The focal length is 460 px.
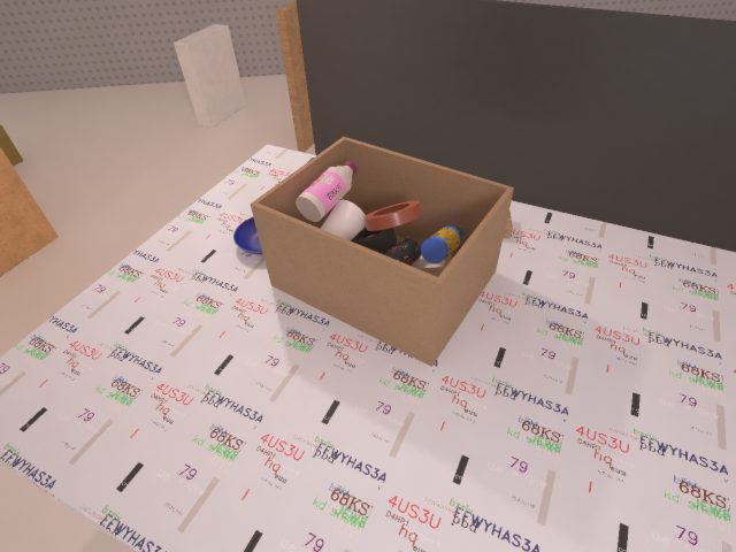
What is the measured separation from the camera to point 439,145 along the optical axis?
5.023ft

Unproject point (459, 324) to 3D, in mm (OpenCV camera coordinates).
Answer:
(182, 97, 922)

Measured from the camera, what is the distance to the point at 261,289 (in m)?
1.02

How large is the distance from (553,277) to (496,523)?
54.3 cm

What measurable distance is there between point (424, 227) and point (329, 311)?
0.30m

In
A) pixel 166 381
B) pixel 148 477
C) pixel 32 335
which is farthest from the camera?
pixel 32 335

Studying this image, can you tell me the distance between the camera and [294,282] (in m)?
0.96

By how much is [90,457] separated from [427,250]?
0.68m

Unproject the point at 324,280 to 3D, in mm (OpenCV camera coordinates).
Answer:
(-82, 8, 885)

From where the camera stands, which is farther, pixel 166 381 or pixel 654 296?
pixel 654 296

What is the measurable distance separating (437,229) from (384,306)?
0.30 m

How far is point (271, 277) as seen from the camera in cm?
100.1

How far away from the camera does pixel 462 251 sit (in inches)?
29.73

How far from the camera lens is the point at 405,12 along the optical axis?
1.31 m

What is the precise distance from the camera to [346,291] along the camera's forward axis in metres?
0.87

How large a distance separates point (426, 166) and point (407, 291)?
320 millimetres

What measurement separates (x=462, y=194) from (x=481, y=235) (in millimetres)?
171

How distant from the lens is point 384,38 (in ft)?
4.53

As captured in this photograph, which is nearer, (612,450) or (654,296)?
(612,450)

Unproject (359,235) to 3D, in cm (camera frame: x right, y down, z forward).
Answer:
(-1.9, -9.0, 102.6)

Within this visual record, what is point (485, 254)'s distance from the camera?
2.912ft

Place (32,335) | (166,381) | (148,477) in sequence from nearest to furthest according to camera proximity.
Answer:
(148,477) < (166,381) < (32,335)

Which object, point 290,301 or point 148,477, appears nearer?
point 148,477
